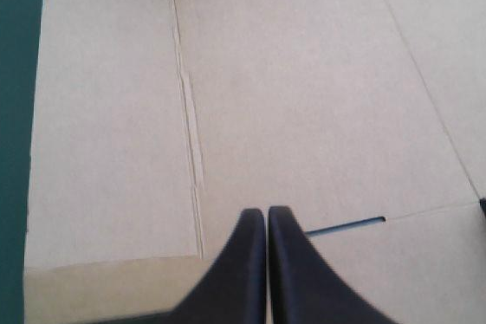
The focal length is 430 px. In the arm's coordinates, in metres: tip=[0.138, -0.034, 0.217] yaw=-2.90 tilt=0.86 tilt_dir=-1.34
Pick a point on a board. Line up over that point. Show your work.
Board: at (272, 87)
Spot straight below the gripper: (261, 303)
Offset right in the picture ≈ 0.011 m
Offset up in the picture ≈ 0.146 m
Picture right, in the arm's axes = (cos(yaw), sin(yaw)) = (cos(-2.90), sin(-2.90)) = (-0.971, -0.239)
Picture up, in the arm's axes = (-sin(yaw), cos(yaw)) = (0.239, -0.971)
Move = offset right * picture right + offset up * picture up = 0.011 * (-0.971, -0.239) + 0.146 * (0.239, -0.971) = (0.024, -0.144) m
Target = tip + move = (0.138, -0.034) + (0.024, -0.144) = (0.162, -0.178) m
Distance to move = sqrt(0.024^2 + (-0.144)^2) = 0.146 m
Lined up to begin with (within 0.02 m)? 0.146 >= 0.02, so no
